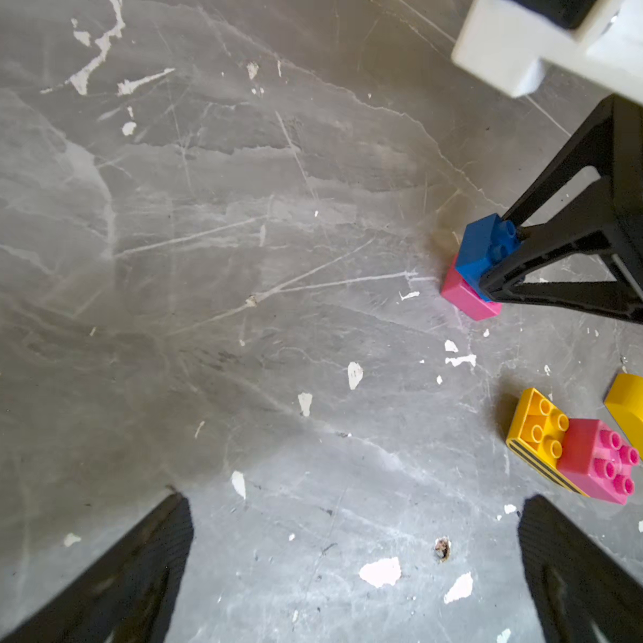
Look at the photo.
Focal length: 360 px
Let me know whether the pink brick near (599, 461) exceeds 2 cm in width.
Yes.

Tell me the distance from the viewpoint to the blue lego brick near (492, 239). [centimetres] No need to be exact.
Around 19 cm.

